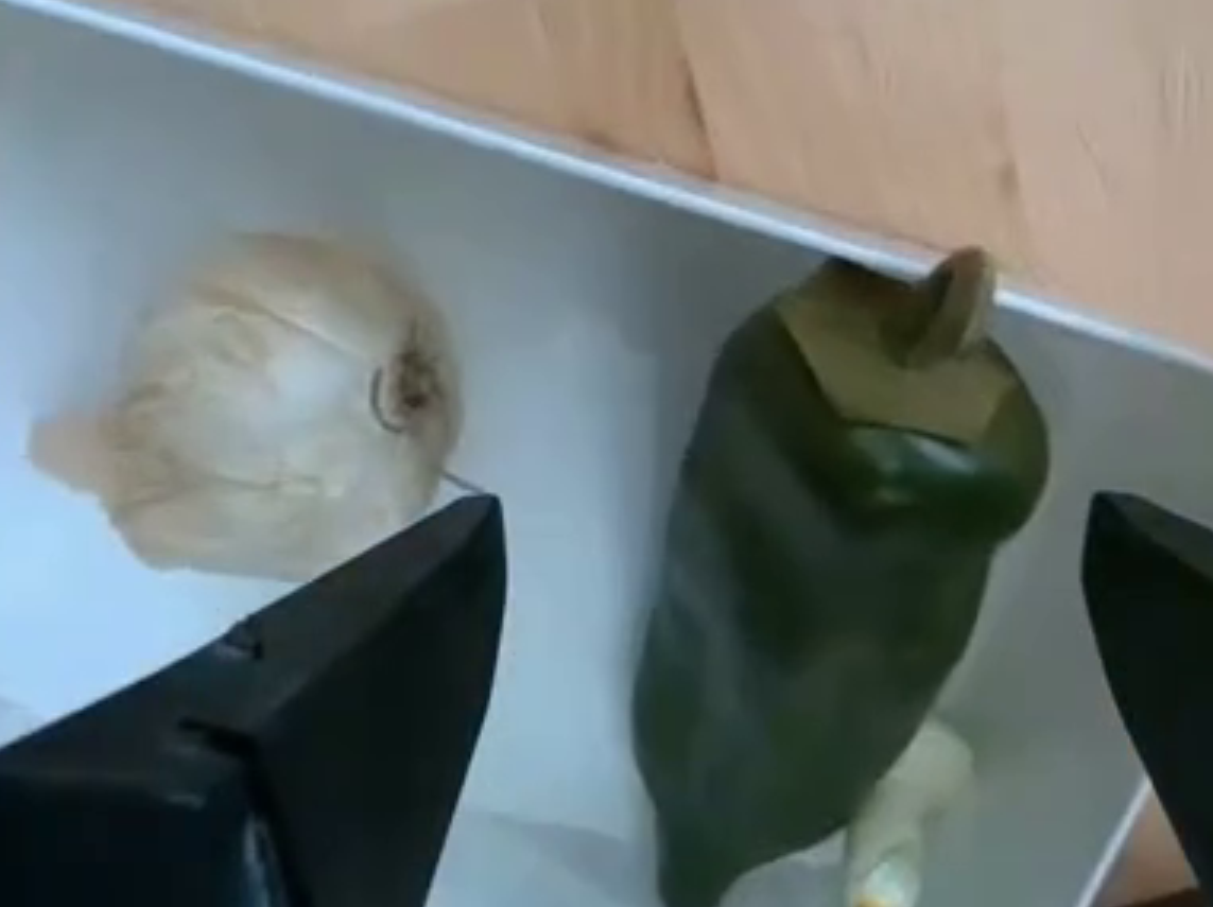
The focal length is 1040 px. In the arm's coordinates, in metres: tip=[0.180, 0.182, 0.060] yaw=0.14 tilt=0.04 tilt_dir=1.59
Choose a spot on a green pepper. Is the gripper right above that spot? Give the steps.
Green pepper: pixel (835, 558)
Where the gripper would land: (818, 541)
Offset right in the picture ≈ 0.003 m
Offset up in the picture ≈ -0.002 m
Picture right, in the arm's axes = (cos(yaw), sin(yaw)) = (cos(0.14), sin(0.14)) = (0.990, 0.140)
Picture up, in the arm's axes = (-sin(yaw), cos(yaw)) = (-0.140, 0.990)
Move = offset right * picture right + offset up * picture up = 0.003 * (0.990, 0.140) + (-0.002) * (-0.140, 0.990) = (0.003, -0.002) m
Target = tip + move = (0.180, 0.182) + (0.003, -0.002) = (0.183, 0.180) m
Distance to move = sqrt(0.003^2 + (-0.002)^2) = 0.004 m
Lined up (within 0.02 m)? 0.004 < 0.02, so yes
